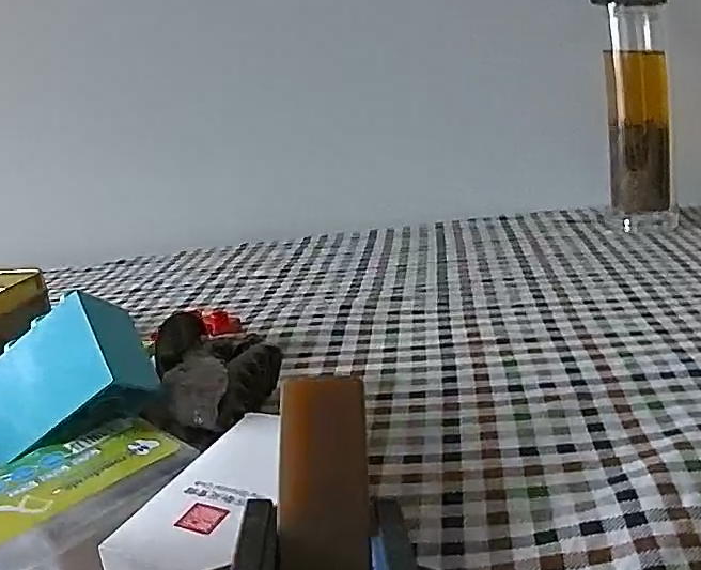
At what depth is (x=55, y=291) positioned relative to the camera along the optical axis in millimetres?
500

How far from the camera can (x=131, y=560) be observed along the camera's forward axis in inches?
5.57

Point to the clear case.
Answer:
[51,510]

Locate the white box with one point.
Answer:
(202, 521)

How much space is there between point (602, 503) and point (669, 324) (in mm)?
159

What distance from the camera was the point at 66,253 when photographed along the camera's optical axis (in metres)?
0.589

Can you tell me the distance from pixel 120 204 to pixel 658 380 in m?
0.481

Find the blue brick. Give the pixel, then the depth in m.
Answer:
[62, 384], 0.200 m

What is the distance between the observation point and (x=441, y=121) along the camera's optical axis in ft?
1.784

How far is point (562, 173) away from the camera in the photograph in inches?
21.68

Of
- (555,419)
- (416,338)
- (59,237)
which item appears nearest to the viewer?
(555,419)

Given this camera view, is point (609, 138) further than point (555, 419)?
Yes

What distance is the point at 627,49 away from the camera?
0.457m

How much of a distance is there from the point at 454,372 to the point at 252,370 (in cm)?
8.8

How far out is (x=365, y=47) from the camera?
52.8cm

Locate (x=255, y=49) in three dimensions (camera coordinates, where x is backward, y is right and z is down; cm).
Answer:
(-53.2, -7.8, -20.2)

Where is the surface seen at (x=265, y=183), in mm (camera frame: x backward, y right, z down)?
(-564, -73, -89)

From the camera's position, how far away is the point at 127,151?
0.560m

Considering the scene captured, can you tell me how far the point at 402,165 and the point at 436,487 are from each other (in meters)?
0.392

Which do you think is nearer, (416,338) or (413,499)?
(413,499)
